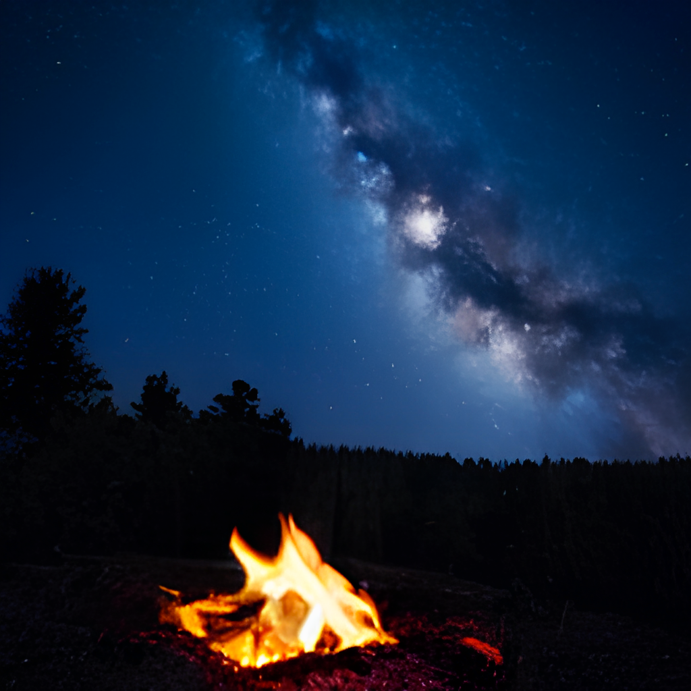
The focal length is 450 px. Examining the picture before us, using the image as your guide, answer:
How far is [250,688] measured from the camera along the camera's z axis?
409 centimetres

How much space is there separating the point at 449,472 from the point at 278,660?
15.3ft

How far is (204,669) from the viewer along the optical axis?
4.36 metres

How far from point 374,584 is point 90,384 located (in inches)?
471

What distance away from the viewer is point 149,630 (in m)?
4.80

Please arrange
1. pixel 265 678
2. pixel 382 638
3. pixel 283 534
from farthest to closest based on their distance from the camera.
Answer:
pixel 283 534
pixel 382 638
pixel 265 678

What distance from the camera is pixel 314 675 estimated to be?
4.22m

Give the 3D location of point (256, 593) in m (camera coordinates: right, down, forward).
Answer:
(-1.08, 2.99, 5.44)

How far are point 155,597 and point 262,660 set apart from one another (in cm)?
163

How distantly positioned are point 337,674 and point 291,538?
1.85 meters

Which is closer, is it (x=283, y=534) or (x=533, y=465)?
(x=283, y=534)

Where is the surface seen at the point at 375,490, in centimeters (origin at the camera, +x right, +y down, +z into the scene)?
(56, 269, 839)

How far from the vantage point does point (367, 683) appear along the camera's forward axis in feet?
13.8

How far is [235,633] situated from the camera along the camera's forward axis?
15.8 ft

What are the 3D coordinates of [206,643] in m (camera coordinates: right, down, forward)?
(-1.44, 3.09, 4.68)

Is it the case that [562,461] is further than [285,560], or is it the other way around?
[562,461]

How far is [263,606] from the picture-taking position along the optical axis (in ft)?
16.8

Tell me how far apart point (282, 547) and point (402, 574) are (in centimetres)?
246

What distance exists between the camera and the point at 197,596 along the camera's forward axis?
551cm

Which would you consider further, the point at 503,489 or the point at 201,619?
the point at 503,489

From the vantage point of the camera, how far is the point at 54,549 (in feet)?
24.2

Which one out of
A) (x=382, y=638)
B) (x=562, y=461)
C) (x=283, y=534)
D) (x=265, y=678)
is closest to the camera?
(x=265, y=678)

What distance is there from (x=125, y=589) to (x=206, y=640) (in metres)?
1.42
